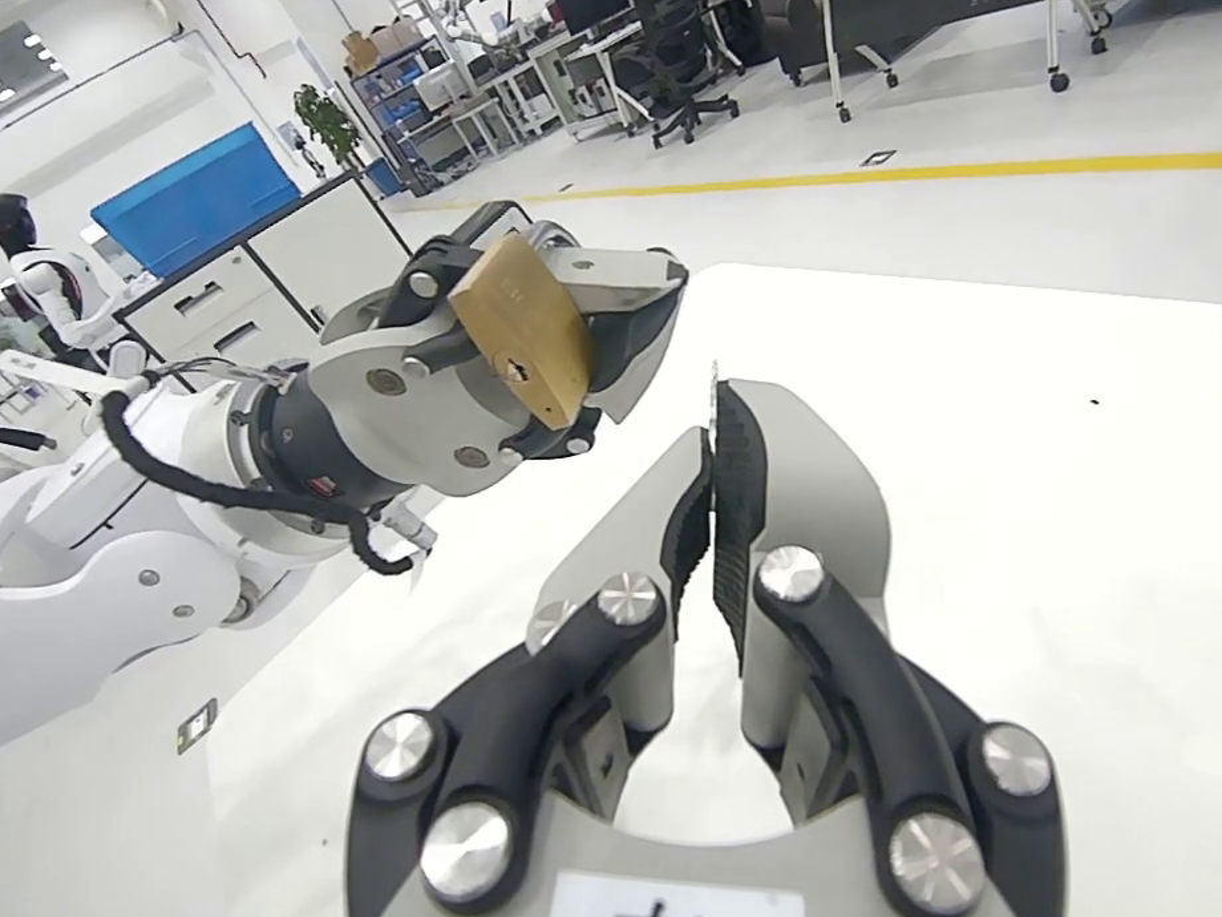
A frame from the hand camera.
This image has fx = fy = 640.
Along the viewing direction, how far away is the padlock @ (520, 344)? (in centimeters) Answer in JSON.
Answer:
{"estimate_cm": 16.2}
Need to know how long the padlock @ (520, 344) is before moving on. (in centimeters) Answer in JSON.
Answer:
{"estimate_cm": 4.8}
